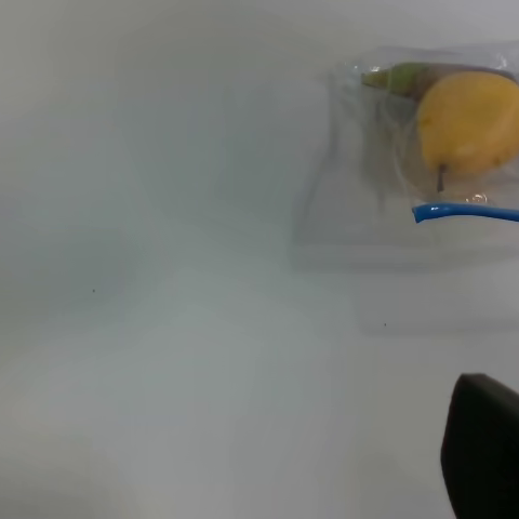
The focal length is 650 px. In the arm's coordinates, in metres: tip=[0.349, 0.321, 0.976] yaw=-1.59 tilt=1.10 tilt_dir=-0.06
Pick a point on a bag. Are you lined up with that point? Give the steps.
Bag: pixel (360, 162)
Where the gripper would land, going straight down: below the picture
Offset right in the picture ≈ 0.146 m
Offset up in the picture ≈ 0.324 m
Picture right, in the arm's axes = (cos(yaw), sin(yaw)) = (cos(-1.59), sin(-1.59)) = (-0.019, -1.000)
Picture up, in the arm's axes = (-sin(yaw), cos(yaw)) = (1.000, -0.019)
Move = offset right × picture right + offset up × picture up = 0.146 × (-0.019, -1.000) + 0.324 × (1.000, -0.019) = (0.321, -0.152) m
Target = tip + move = (0.349, 0.321) + (0.321, -0.152) = (0.670, 0.169) m
Length of the move = √(0.321² + (-0.152)²) = 0.355 m
Lined up (within 0.02 m)? 0.355 ≥ 0.02, so no
